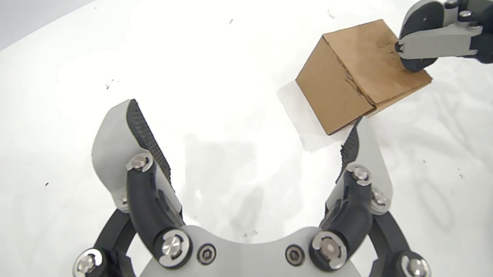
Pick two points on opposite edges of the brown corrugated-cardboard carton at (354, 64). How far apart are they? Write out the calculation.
Physical size ≈ 8.3 cm
Endpoints: (336, 31), (380, 109)
Apparent size = √((380 − 336)² + (109 − 31)²) = 90 px
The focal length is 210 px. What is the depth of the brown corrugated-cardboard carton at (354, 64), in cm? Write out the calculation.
Distance = focal length × physical size ÷ apparent size = 210 × 8.3 ÷ 90 = 19.4 cm
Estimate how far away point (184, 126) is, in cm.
22.0
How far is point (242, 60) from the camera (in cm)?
26.5
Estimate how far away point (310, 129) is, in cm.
23.9
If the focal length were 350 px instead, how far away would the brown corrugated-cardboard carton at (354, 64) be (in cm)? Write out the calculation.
Distance = focal length × physical size ÷ apparent size = 350 × 8.3 ÷ 90 = 32.3 cm
